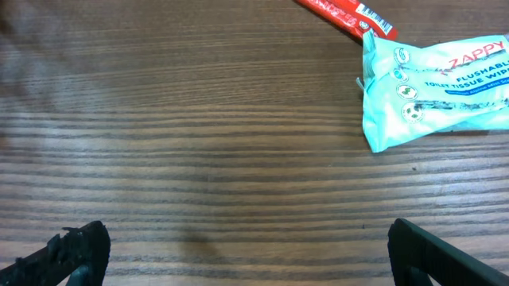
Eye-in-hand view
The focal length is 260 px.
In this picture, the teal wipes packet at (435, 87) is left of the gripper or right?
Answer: Right!
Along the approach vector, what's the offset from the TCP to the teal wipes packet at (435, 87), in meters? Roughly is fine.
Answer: Roughly 0.10 m ahead of the tips.
